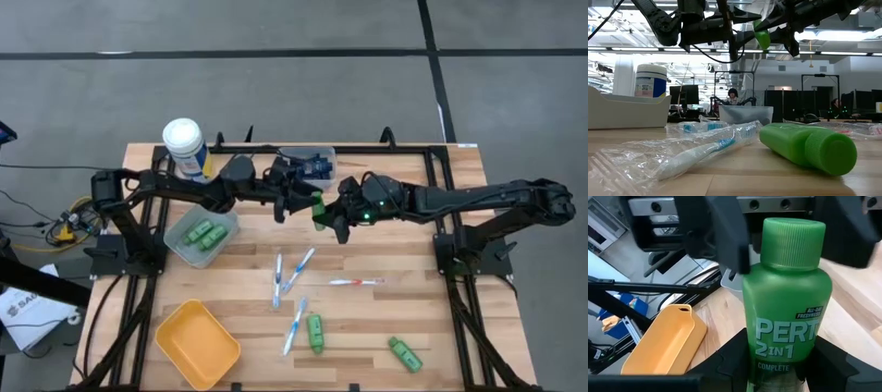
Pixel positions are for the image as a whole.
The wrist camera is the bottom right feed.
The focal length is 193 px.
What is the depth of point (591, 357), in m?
0.641
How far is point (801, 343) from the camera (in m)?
0.076
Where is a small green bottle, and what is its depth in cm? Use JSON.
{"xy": [787, 315], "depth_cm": 7.0}
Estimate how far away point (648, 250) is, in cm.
13.1
